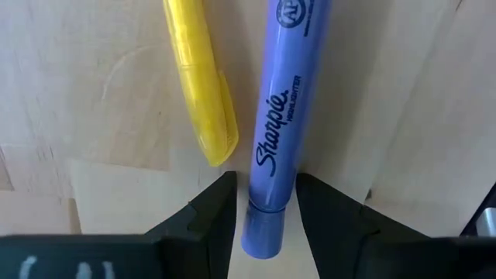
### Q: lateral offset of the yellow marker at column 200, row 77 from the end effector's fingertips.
About 0.026 meters to the left, I think.

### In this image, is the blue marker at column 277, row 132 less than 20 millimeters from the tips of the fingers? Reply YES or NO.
NO

